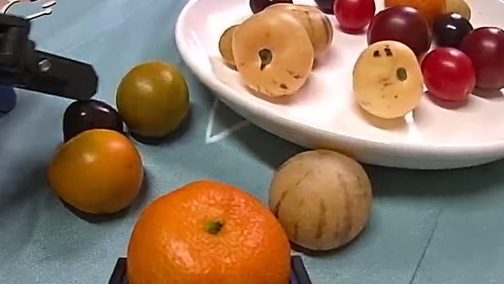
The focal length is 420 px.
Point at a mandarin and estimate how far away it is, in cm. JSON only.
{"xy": [208, 254], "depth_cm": 10.1}
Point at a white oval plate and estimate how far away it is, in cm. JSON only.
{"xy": [486, 130], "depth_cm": 19.2}
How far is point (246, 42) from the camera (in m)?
0.216
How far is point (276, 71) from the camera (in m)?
0.211
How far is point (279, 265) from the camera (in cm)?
10.6
